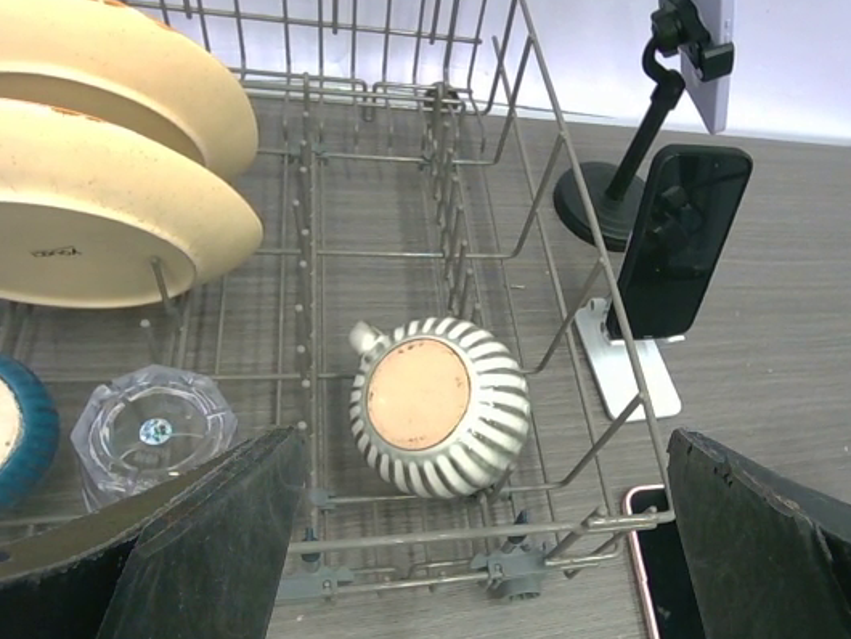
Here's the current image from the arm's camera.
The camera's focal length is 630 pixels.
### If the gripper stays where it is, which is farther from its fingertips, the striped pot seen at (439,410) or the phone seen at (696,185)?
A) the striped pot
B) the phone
B

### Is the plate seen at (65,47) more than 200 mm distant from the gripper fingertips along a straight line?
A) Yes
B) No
A

